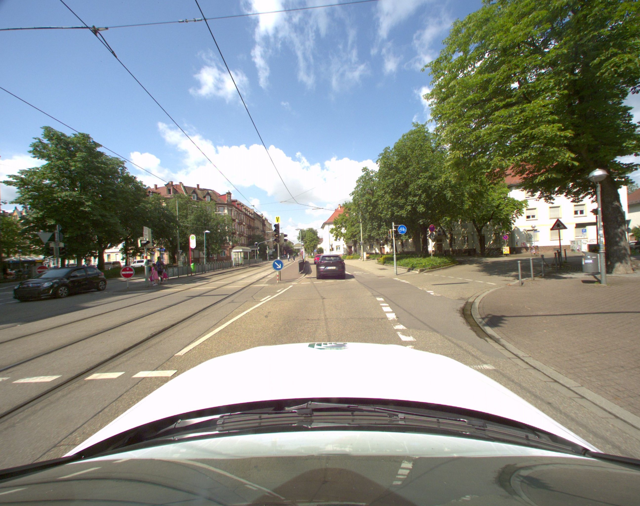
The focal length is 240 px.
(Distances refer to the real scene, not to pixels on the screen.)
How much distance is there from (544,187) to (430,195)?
8.35m

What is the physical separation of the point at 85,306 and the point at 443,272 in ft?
58.5

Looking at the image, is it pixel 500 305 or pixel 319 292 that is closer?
pixel 500 305

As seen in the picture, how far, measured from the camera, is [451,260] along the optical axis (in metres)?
21.6

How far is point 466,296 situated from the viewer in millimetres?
7755

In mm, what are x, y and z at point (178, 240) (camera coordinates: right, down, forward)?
(-21209, -1633, 34797)

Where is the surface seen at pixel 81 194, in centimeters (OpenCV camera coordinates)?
(-2271, -527, 2234)

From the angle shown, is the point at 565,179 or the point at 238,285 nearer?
the point at 238,285

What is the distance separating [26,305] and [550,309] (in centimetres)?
1768

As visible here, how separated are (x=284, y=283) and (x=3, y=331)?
896 cm

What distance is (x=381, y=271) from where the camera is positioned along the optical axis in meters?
19.0

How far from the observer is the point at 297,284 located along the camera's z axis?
505 inches

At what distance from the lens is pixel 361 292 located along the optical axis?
9.14 meters

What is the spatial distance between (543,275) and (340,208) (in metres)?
63.9

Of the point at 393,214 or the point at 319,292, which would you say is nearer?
the point at 319,292

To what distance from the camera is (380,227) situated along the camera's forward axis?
78.0 feet

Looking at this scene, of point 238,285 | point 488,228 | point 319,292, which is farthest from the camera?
point 488,228

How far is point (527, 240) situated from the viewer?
34627mm

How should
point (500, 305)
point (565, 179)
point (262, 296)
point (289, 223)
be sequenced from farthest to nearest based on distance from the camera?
1. point (565, 179)
2. point (289, 223)
3. point (262, 296)
4. point (500, 305)

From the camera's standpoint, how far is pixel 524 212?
103 feet

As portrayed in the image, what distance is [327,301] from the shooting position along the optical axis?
7.71 m

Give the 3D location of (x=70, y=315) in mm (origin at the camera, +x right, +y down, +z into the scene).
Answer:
(-7613, 1883, 7186)

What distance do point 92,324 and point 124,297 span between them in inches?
218
